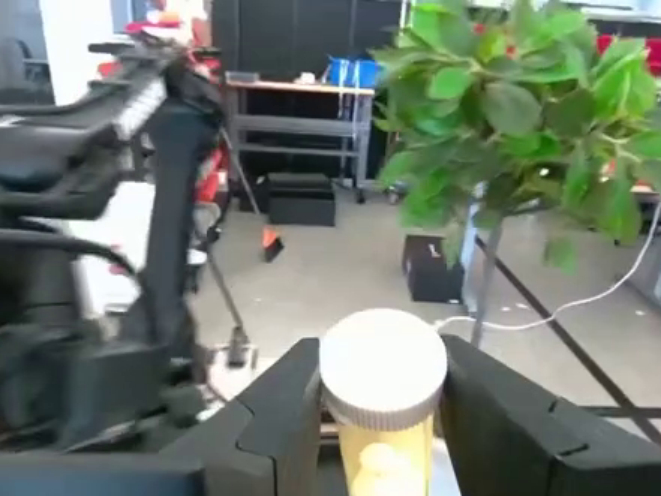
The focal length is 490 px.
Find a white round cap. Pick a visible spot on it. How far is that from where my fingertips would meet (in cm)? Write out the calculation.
Where the fingertips would meet: pixel (376, 355), depth: about 10.9 cm
White round cap: pixel (381, 346), depth: about 9.9 cm
Forward = object depth - fingertip depth = 9.9 - 10.9 = -1.0 cm
Right of the fingertips: about 0.0 cm
Down from the fingertips: about -0.3 cm
Total distance = sqrt(forward^2 + right^2 + down^2) = sqrt((-1.0)^2 + 0.0^2 + (-0.3)^2) = 1.0 cm
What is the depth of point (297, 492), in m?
0.07
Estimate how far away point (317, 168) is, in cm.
427.8
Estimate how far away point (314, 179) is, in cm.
405.7
